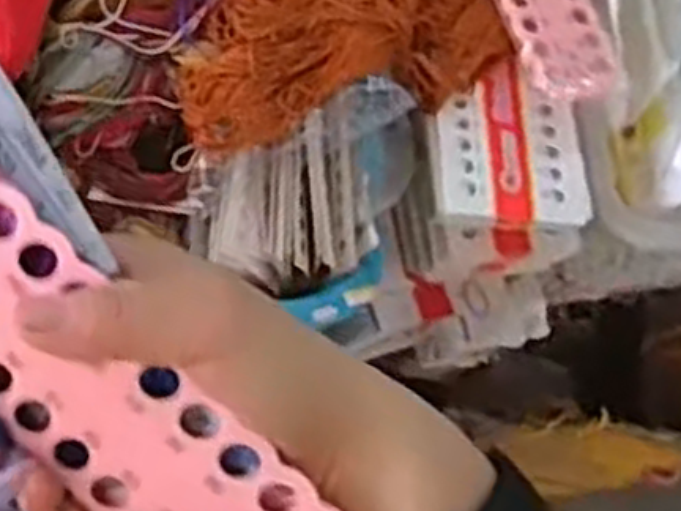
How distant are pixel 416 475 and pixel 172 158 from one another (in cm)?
32.5

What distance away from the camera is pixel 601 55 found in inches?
26.80

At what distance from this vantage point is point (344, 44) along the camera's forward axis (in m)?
0.630

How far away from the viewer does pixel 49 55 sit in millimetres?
609

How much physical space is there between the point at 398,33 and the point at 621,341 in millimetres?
796

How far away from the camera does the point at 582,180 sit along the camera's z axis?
0.706 m

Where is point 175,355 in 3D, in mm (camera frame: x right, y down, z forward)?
(-43, 26, 287)

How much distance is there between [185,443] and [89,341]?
0.162 feet

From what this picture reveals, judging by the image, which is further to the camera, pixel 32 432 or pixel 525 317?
pixel 525 317

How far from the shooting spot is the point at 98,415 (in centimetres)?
31.3

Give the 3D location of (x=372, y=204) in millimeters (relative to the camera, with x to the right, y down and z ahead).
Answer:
(17, -30, 661)

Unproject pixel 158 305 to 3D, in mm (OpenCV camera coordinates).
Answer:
(-48, 13, 291)

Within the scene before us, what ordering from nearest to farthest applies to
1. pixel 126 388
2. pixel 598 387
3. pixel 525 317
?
pixel 126 388 < pixel 525 317 < pixel 598 387

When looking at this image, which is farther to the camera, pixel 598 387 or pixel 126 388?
pixel 598 387

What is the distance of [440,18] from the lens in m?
0.655

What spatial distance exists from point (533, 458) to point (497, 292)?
35.7 centimetres

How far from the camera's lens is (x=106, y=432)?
314 mm

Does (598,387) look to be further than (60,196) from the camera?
Yes

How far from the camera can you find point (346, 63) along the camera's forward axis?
630 millimetres

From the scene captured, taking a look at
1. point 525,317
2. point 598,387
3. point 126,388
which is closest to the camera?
point 126,388

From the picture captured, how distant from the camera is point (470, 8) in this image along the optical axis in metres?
0.664

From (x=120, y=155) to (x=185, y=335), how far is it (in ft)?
1.127

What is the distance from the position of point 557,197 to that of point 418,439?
37.7 centimetres
